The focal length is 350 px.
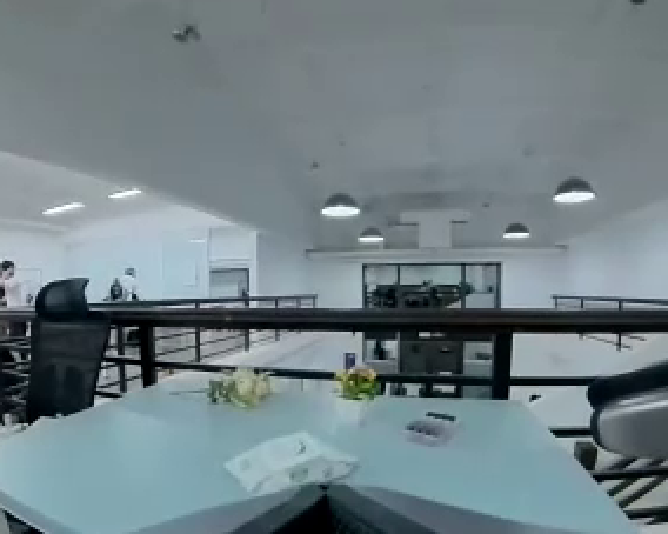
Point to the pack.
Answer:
(290,459)

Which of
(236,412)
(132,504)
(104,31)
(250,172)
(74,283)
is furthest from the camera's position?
(250,172)

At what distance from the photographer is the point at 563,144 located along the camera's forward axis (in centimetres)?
440.5

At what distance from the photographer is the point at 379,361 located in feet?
25.300

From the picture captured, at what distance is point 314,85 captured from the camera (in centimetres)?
372.4

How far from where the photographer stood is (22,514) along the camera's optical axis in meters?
0.357

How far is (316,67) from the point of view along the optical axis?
3.440 metres

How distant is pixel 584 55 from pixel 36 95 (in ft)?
15.557

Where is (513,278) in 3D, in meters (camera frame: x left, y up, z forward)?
(-3.347, -0.174, 6.250)

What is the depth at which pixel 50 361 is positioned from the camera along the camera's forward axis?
1.226m

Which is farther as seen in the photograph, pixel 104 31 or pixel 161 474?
pixel 104 31

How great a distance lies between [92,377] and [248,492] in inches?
42.28

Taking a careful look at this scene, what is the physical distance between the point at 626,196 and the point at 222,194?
6224mm

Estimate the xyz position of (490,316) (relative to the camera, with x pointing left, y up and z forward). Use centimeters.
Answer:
(-49.0, -14.8, 105.5)

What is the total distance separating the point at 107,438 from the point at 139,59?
10.902 ft

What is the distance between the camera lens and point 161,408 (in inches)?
33.84

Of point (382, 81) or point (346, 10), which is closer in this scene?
point (346, 10)

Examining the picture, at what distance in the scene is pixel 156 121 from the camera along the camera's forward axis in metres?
3.105
